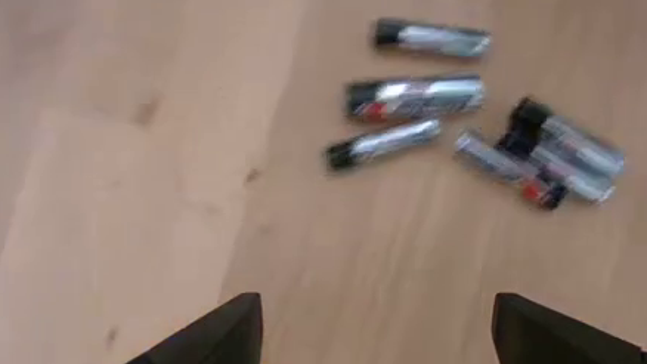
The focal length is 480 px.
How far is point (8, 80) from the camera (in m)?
0.194
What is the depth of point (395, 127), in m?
0.175
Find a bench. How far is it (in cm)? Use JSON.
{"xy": [89, 184], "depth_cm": 19.0}
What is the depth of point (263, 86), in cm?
18.7
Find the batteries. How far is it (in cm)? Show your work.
Pixel: (466, 102)
Endpoints: (345, 103), (484, 94)
Size in pixels = sqrt((484 - 345)^2 + (103 - 94)^2) = 139 px
True size ≈ 5.0 cm
Distance from the camera = focal length * true size / size in pixels = 480 * 5.0 / 139 = 17.3 cm
